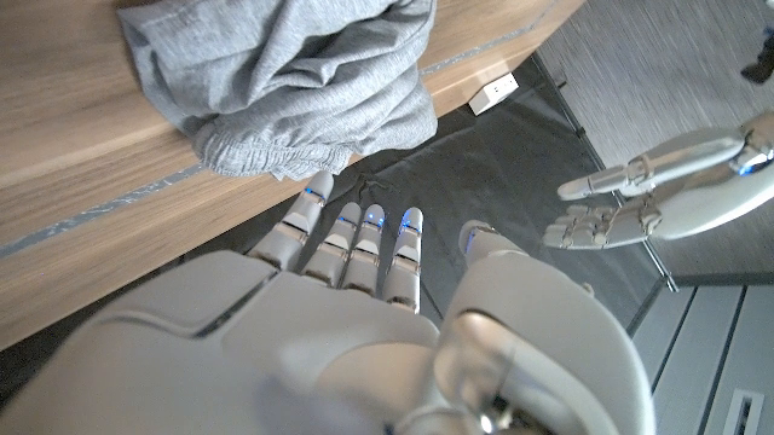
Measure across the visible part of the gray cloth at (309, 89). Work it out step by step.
True size ≈ 25.7 cm
Edges: (144, 89), (425, 89)
Size in the image = 425 - 144 = 281 px
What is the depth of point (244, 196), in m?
0.43
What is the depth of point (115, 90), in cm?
16.2
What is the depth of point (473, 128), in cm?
82.5
